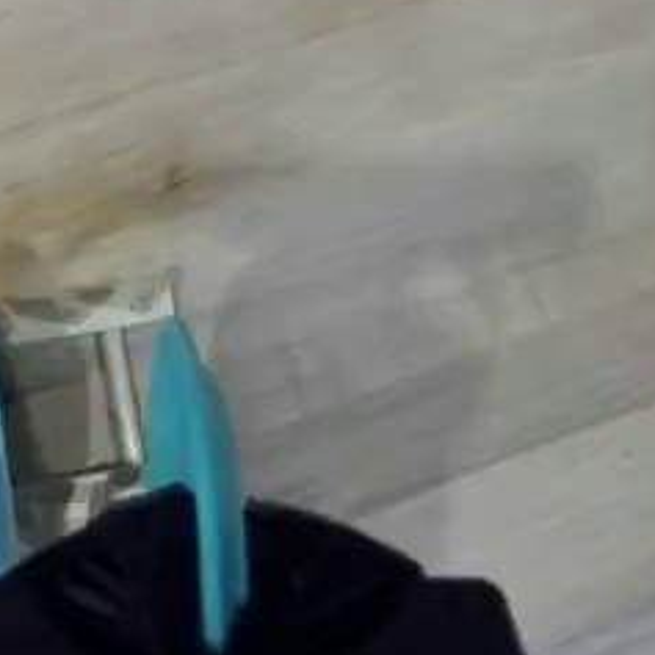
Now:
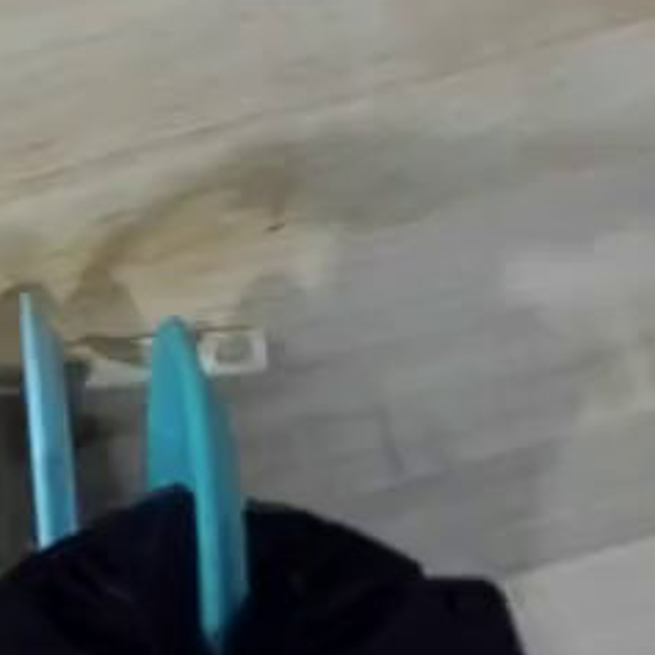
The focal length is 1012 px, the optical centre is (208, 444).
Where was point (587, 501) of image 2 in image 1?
[480, 419]
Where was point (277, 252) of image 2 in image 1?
[178, 208]
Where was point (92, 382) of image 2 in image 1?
[10, 341]
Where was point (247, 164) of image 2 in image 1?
[143, 129]
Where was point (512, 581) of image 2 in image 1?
[419, 499]
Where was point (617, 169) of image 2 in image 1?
[480, 115]
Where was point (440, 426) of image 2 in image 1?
[342, 361]
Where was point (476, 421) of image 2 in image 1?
[374, 353]
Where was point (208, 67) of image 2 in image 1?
[99, 41]
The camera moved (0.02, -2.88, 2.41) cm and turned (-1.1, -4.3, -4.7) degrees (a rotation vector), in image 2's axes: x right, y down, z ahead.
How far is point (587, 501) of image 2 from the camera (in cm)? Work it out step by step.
In image 1: (480, 419)
Lens distortion: small
With the camera's turn undone = (480, 419) rotated by (1.1, 4.3, 4.7) degrees = (565, 425)
Parallax in y = 425 - 501 = -76 px
Pixels from centre = 425 - 444 = -19 px
Depth = (focal length * move down - pixels from centre * move ahead) / parallax = (1012 * (-2.88) - (-19) * 2.41) / (-76) = (-2914.56 - (-45.79)) / (-76) = -2868.77 / (-76) = 37.7 cm
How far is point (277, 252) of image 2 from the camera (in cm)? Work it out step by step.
In image 1: (178, 208)
Lens distortion: small
With the camera's turn undone = (178, 208) rotated by (1.1, 4.3, 4.7) degrees = (274, 189)
Parallax in y = 189 - 252 = -63 px
Pixels from centre = 189 - 444 = -255 px
Depth = (focal length * move down - pixels from centre * move ahead) / parallax = (1012 * (-2.88) - (-255) * 2.41) / (-63) = (-2914.56 - (-614.55)) / (-63) = -2300.01 / (-63) = 36.5 cm
